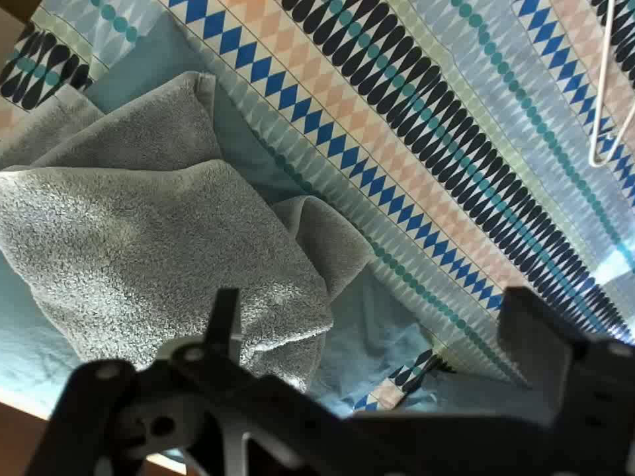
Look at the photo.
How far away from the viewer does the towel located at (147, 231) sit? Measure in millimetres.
approx. 464 millimetres
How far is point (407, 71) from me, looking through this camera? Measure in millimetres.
approx. 663 millimetres
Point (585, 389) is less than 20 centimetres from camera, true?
yes
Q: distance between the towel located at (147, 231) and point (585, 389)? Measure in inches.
approx. 17 inches
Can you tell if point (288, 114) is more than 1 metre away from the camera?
no
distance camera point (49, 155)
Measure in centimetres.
approx. 48 centimetres
